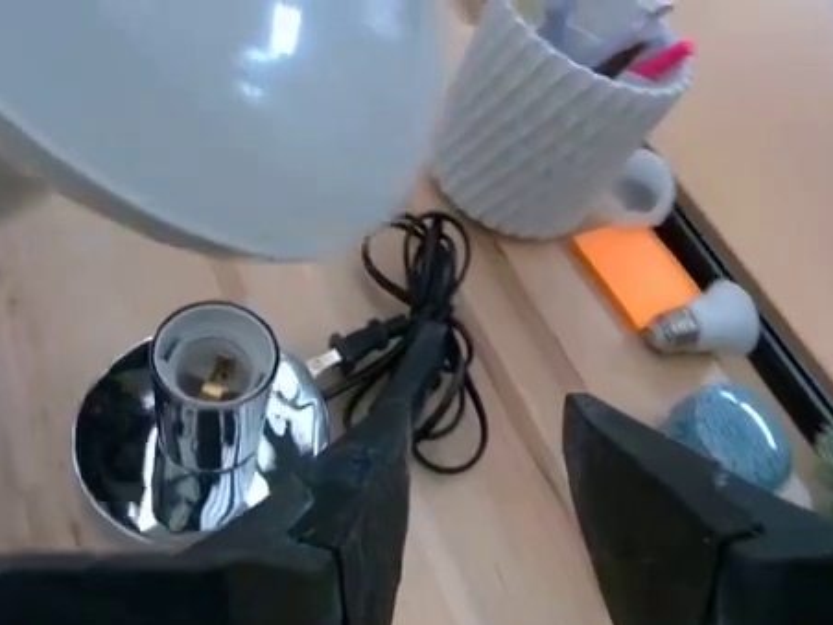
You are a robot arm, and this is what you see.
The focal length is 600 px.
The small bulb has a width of 1.4 inches.
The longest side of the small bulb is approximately 2.3 inches.
